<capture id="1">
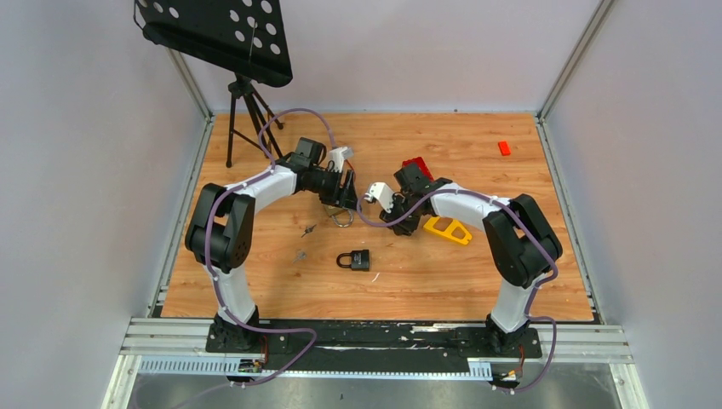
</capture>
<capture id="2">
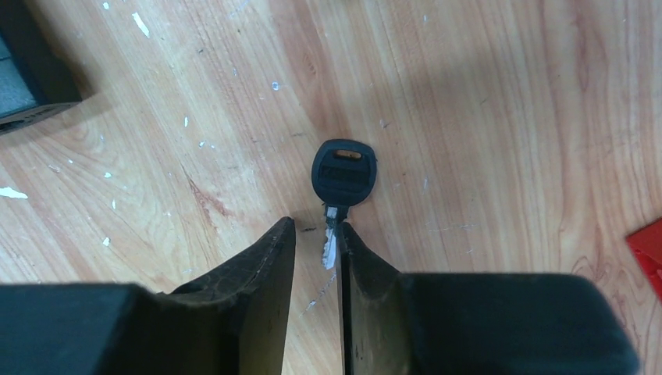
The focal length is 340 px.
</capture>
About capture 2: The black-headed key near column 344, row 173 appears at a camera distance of 13.9 centimetres.
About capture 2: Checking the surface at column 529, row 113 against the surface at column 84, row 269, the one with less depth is the surface at column 529, row 113.
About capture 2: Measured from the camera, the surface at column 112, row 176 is 14.7 centimetres away.
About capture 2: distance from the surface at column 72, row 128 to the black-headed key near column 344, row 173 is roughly 11.6 centimetres
